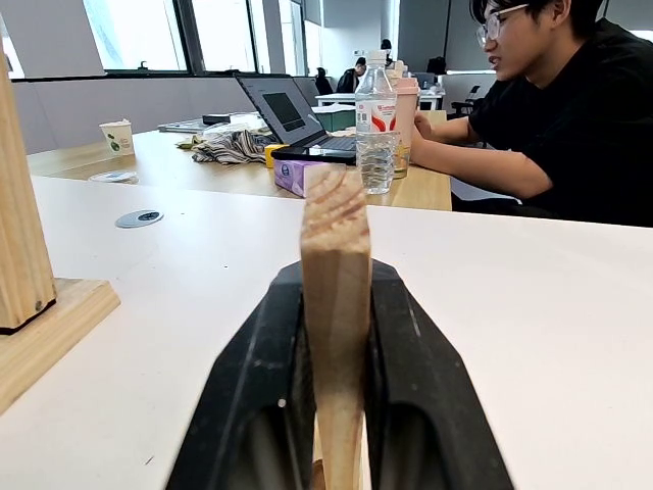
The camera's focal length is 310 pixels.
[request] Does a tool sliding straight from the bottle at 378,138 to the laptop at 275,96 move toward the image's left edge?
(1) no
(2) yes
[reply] (2)
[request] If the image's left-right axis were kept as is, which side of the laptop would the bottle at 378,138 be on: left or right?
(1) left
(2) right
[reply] (2)
